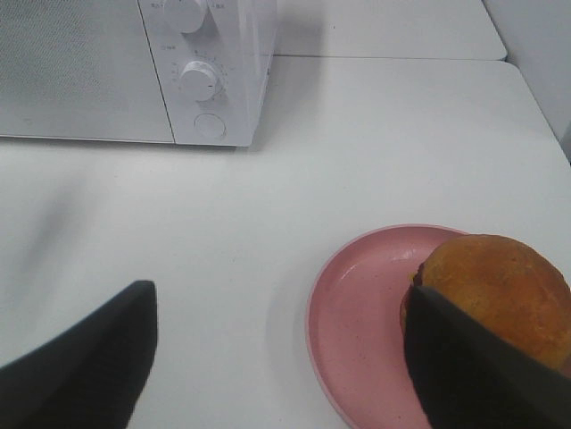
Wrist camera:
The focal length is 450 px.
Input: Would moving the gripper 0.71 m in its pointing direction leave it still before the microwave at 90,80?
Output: no
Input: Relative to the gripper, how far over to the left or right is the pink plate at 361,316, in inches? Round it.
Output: 3 in right
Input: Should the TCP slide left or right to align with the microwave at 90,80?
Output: left
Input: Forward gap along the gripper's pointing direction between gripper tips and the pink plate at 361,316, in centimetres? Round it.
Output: 21 cm
